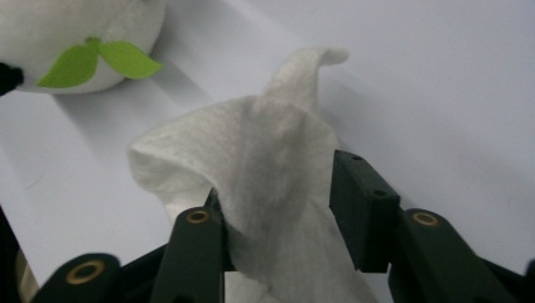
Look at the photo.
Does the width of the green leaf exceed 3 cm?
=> no
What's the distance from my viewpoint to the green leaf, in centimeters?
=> 15.1
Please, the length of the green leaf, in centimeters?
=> 3.4
